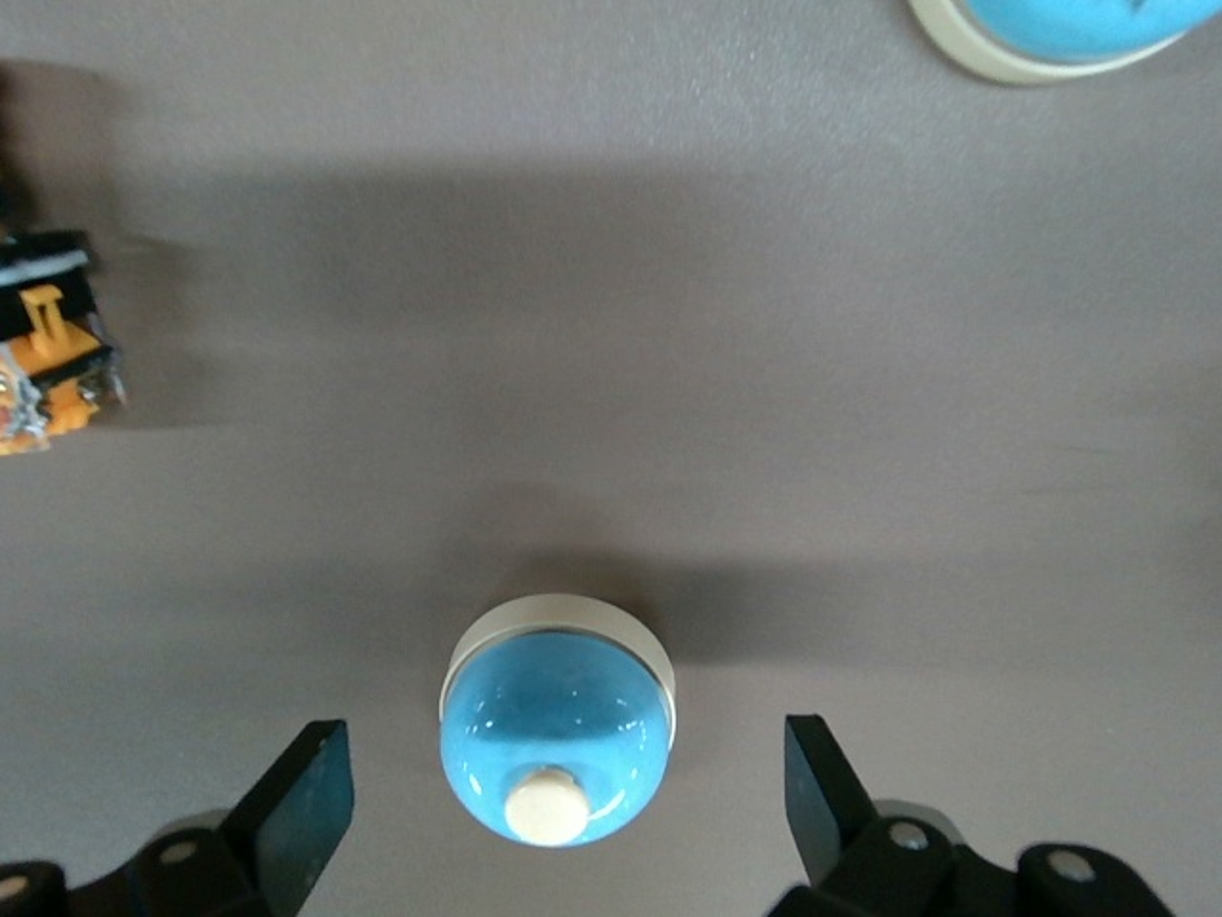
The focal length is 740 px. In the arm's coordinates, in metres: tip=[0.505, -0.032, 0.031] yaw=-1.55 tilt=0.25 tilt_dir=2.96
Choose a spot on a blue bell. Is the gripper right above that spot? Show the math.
Blue bell: at (558, 736)
Where the gripper would land: (569, 711)
Offset right in the image ≈ -0.002 m
Offset up in the image ≈ -0.006 m
Image right, in the arm's axes = (cos(yaw), sin(yaw)) = (cos(-1.55), sin(-1.55)) = (0.021, -1.000)
Image up, in the arm's axes = (-sin(yaw), cos(yaw)) = (1.000, 0.021)
Move = offset right × image right + offset up × image up = -0.002 × (0.021, -1.000) + (-0.006) × (1.000, 0.021) = (-0.006, 0.002) m
Target = tip + move = (0.505, -0.032) + (-0.006, 0.002) = (0.499, -0.030) m
Distance to move = √((-0.006)² + 0.002²) = 0.006 m
Lined up (within 0.02 m)? 0.006 < 0.02, so yes
